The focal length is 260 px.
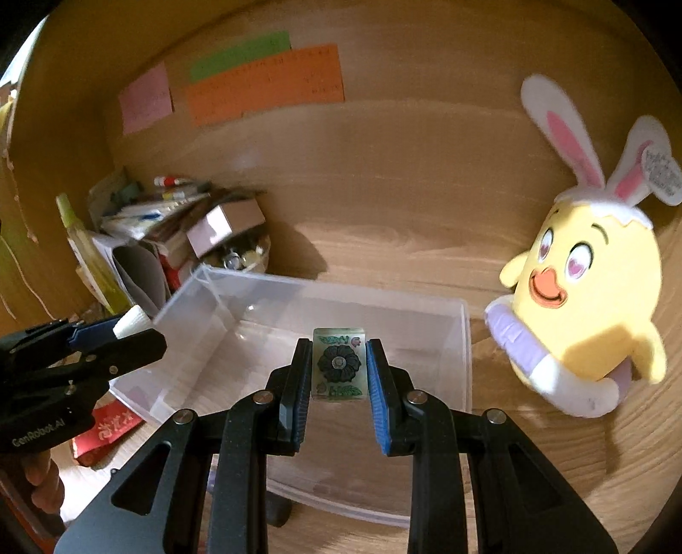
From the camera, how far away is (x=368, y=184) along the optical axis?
264 millimetres

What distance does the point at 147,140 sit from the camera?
0.294m

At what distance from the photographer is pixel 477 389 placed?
8.05 inches

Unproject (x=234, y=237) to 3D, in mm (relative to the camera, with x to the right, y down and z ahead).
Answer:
(-127, -57, 308)

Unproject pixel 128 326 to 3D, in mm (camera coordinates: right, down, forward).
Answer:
(-125, 26, 121)

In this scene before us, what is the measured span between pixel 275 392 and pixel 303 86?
0.874ft

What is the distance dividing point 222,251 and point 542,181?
14.48 inches

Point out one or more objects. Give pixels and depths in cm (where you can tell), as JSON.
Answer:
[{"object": "small flower-printed tile", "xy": [339, 363], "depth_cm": 12.0}, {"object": "red packet", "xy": [106, 430]}, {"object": "yellow bunny-eared chick plush", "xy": [584, 307]}]

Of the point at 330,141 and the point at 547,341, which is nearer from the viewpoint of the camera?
the point at 547,341

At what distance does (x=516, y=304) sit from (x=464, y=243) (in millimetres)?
102

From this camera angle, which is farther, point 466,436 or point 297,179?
point 297,179

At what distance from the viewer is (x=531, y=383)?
13.9 cm

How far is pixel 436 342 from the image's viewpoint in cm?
22.5

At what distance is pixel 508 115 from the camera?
0.166m

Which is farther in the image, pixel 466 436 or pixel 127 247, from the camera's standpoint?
pixel 127 247

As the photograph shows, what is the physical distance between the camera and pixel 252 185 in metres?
0.305

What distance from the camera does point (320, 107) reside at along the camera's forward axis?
0.726 ft

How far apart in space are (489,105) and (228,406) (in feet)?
1.213
